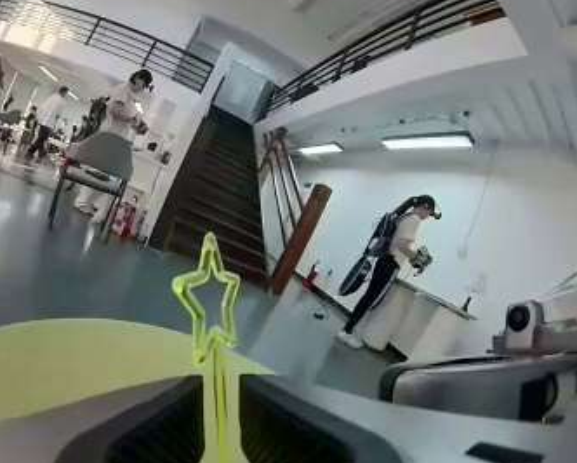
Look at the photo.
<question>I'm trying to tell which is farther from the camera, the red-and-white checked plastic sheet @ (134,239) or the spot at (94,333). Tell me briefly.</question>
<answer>This photo doesn't show any red-and-white checked plastic sheet.</answer>
